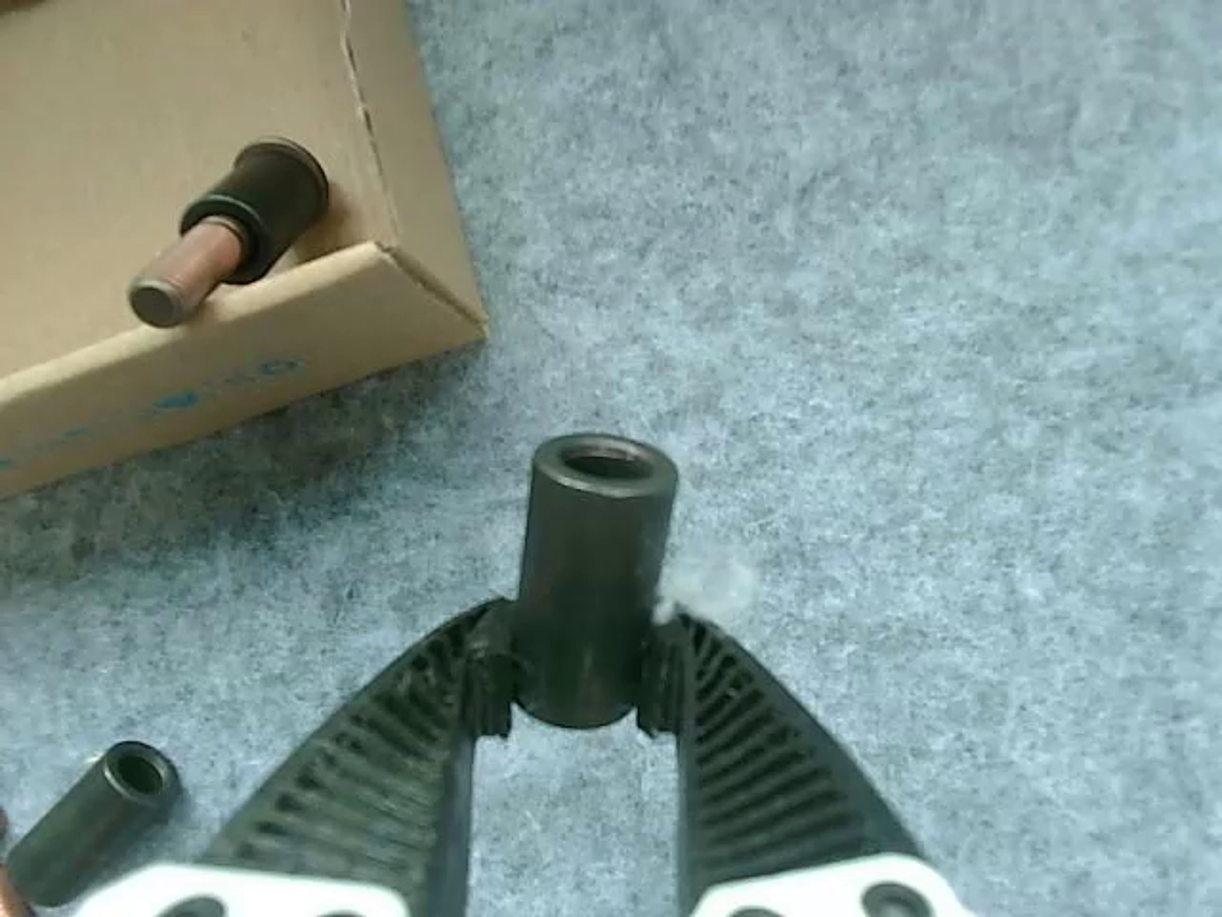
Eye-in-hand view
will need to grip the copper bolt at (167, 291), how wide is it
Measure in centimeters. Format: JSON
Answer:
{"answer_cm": 1.0}
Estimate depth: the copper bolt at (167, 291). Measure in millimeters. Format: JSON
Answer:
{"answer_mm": 140}
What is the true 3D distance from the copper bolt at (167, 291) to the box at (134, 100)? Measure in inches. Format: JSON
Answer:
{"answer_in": 4.5}
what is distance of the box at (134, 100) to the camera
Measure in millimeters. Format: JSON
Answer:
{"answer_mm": 218}
